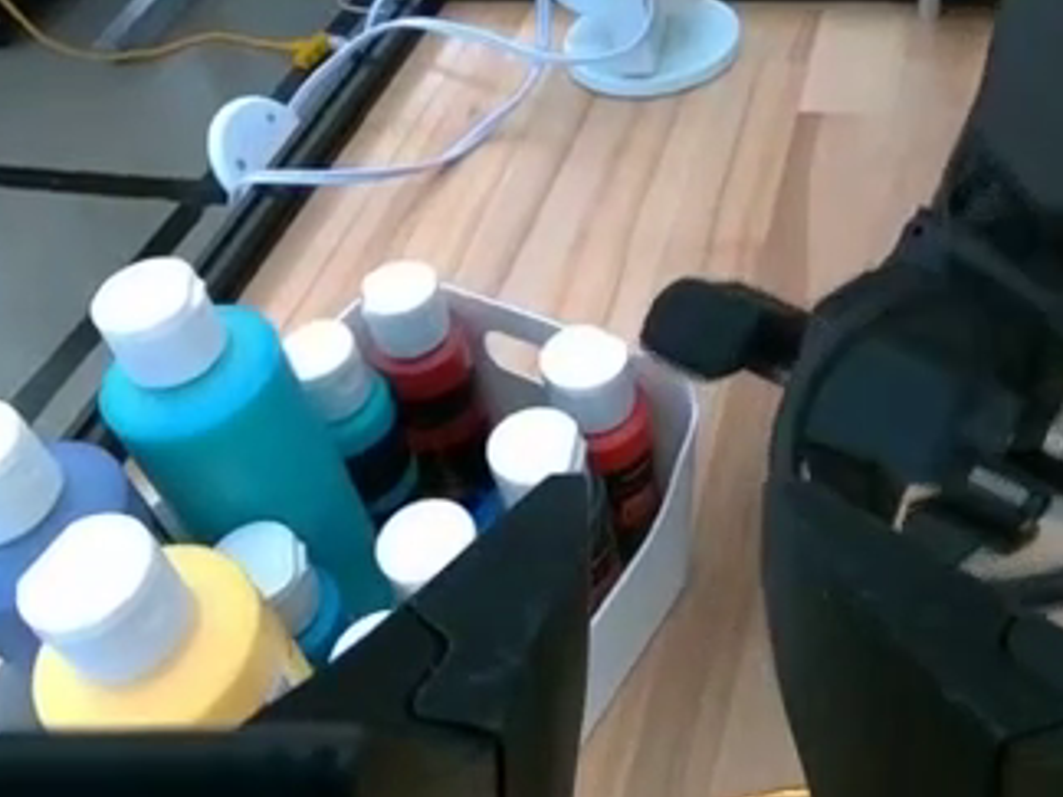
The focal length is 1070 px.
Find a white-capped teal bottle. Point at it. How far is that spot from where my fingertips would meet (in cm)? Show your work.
Where the fingertips would meet: pixel (681, 533), depth ≈ 11.0 cm
White-capped teal bottle: pixel (205, 408), depth ≈ 27.1 cm
Forward = object depth - fingertip depth = 27.1 - 11.0 = 16.1 cm
Right of the fingertips ≈ -10.7 cm
Down from the fingertips ≈ -0.3 cm
Total distance = sqrt(forward^2 + right^2 + down^2) = sqrt(16.1^2 + (-10.7)^2 + (-0.3)^2) = 19.3 cm
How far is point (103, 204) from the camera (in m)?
2.125
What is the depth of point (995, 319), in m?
0.260
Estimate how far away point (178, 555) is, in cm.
23.5
